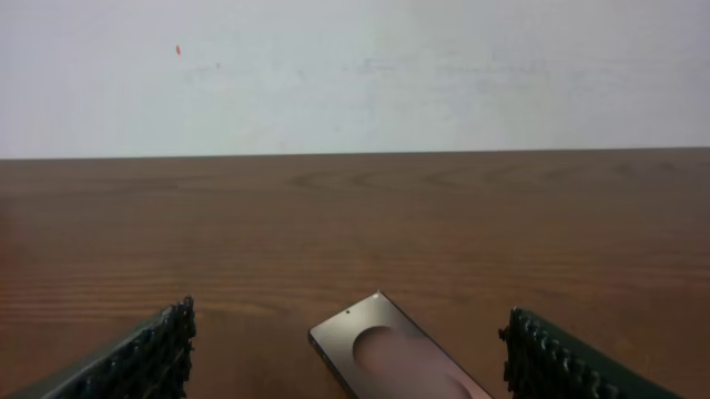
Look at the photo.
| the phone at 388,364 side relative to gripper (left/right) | right |
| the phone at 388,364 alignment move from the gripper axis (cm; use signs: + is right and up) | [2.4, -15.6] |
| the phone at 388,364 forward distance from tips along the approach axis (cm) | 11.6 |
